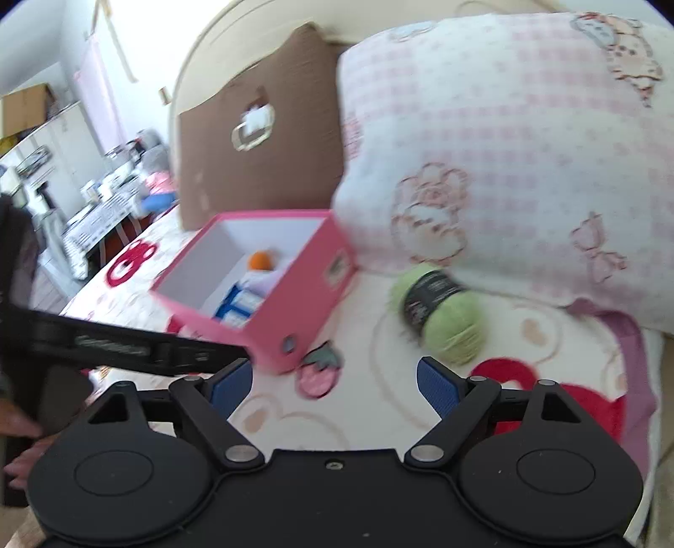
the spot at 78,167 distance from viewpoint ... 2036 millimeters
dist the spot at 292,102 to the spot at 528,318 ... 477 millimeters
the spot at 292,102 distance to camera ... 461 millimeters
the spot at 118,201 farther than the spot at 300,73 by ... 804 millimeters
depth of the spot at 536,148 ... 258 millimeters
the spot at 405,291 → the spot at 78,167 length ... 3184 millimeters
